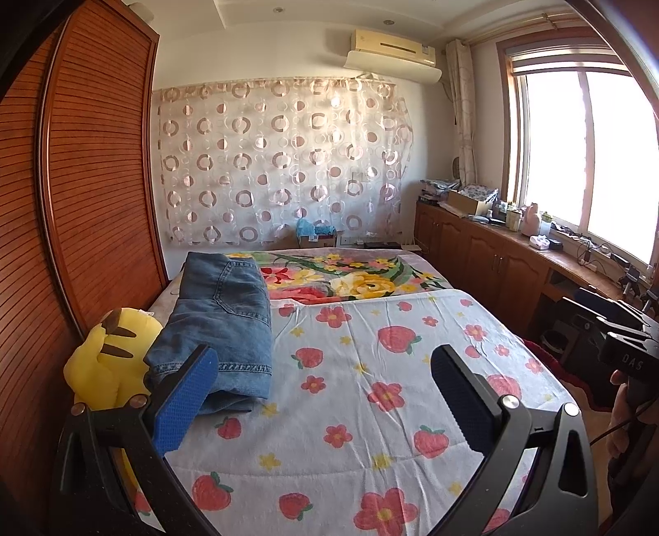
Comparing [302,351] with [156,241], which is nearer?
[302,351]

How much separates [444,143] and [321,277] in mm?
1848

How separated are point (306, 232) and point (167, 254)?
1.283m

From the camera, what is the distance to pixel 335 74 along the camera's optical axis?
1.588 meters

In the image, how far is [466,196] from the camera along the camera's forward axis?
160.7 centimetres

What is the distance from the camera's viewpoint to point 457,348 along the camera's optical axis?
15.84 inches

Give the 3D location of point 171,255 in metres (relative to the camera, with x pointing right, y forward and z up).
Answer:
(-1.365, 2.001, 0.191)

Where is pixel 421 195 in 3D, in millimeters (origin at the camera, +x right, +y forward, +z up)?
(898, 2121, 747)

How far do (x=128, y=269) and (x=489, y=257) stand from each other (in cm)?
195.9

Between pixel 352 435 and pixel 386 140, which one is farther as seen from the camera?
pixel 386 140

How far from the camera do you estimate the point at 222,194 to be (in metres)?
1.880

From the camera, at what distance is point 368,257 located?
4.941ft

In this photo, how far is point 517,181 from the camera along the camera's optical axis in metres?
1.422

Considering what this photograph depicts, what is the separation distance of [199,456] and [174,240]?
7.059ft

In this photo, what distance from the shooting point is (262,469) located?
21.5 cm

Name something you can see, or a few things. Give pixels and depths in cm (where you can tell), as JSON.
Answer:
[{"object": "yellow plush toy", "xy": [104, 370]}, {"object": "denim pants", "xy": [224, 325]}, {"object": "strawberry sheet", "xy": [371, 391], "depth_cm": 32.6}]

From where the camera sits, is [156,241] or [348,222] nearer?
[156,241]

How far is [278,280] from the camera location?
1.174 meters
